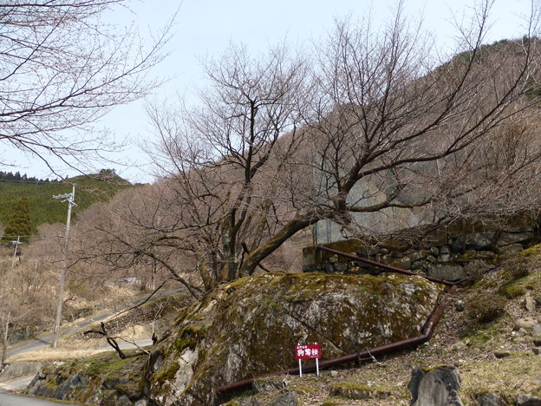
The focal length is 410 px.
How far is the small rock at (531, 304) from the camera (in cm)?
539.5
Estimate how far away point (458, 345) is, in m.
5.230
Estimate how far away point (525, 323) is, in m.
5.035
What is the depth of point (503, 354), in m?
4.426
